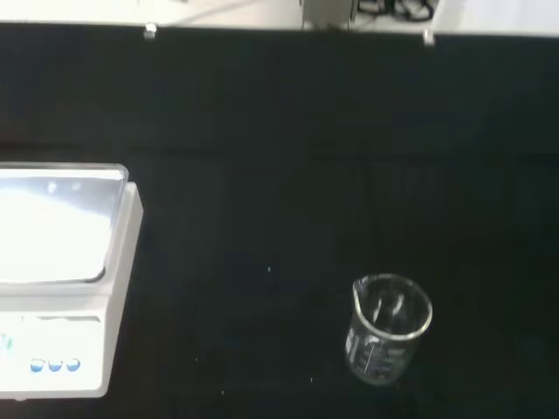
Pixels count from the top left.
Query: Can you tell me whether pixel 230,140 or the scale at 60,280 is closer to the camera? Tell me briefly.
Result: Between pixel 230,140 and the scale at 60,280, the lens is nearest to the scale at 60,280.
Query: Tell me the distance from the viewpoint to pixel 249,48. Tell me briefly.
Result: From where the picture was taken, pixel 249,48 is about 91.6 centimeters away.
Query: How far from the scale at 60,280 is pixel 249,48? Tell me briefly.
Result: The estimated distance from the scale at 60,280 to pixel 249,48 is 55.9 centimeters.
